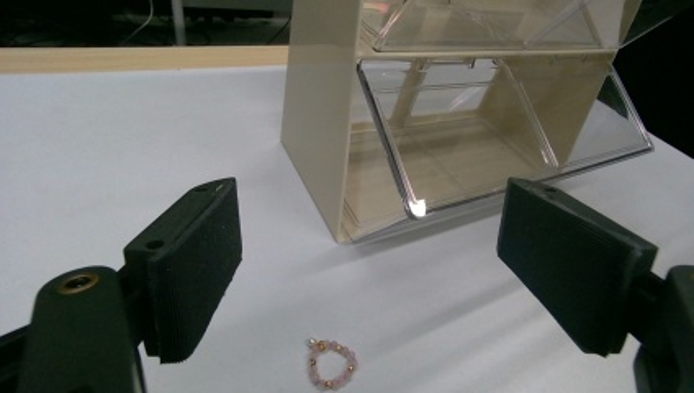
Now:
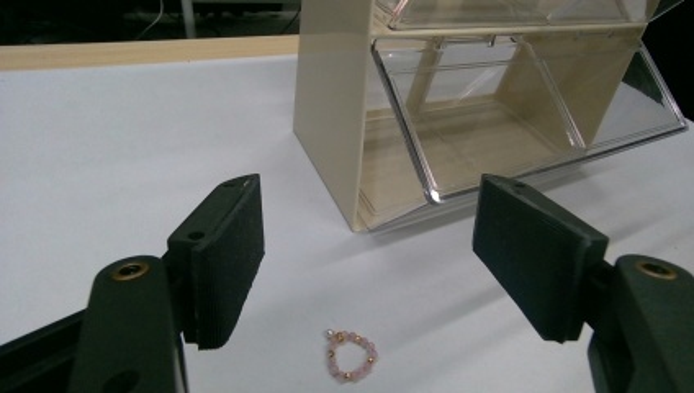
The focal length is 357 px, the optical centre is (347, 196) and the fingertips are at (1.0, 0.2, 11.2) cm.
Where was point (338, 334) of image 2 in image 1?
[320, 343]
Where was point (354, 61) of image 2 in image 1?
[341, 76]
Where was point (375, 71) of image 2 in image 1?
[360, 89]
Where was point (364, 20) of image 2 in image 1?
[351, 39]
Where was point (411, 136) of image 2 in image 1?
[392, 150]
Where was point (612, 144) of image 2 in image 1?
[587, 162]
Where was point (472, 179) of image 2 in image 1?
[453, 193]
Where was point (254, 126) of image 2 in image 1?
[242, 136]
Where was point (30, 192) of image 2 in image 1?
[13, 198]
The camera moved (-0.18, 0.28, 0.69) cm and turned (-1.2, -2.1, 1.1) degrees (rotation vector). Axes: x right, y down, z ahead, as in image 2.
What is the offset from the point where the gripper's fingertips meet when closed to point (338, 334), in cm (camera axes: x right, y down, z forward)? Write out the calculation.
Match in image 1: (320, 343)
Lens distortion: small
With the camera's turn undone = (320, 343) rotated by (1.2, 2.1, -1.1) degrees = (336, 334)
Shift in x = 336 - 338 = -2 px, too small to triangulate
Depth by eye ≈ 20.2 cm
Right of the camera = (x - centre x) × depth / focal length = (338 - 347) × 20.2 / 357 = -0.5 cm
Down from the camera = (y - centre y) × depth / focal length = (334 - 196) × 20.2 / 357 = 7.8 cm
Offset = (right, down, depth) - fingertips = (-0.5, 7.8, 20.2) - (1.0, 0.2, 11.2) = (-1.5, 7.6, 9.0) cm
Between the fingers? no
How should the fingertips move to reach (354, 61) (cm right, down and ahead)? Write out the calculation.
Match in image 1: (341, 76)
Lens distortion: small
With the camera's turn undone = (341, 76) rotated by (1.2, 2.1, -1.1) degrees = (352, 68)
Shift in y = 68 - 61 = 7 px, too small to triangulate
Depth by eye ≈ 20.5 cm
Right of the camera = (x - centre x) × depth / focal length = (354 - 347) × 20.5 / 357 = 0.4 cm
Down from the camera = (y - centre y) × depth / focal length = (61 - 196) × 20.5 / 357 = -7.8 cm
Offset = (right, down, depth) - fingertips = (0.4, -7.8, 20.5) - (1.0, 0.2, 11.2) = (-0.6, -8.0, 9.3) cm
Between the fingers? no
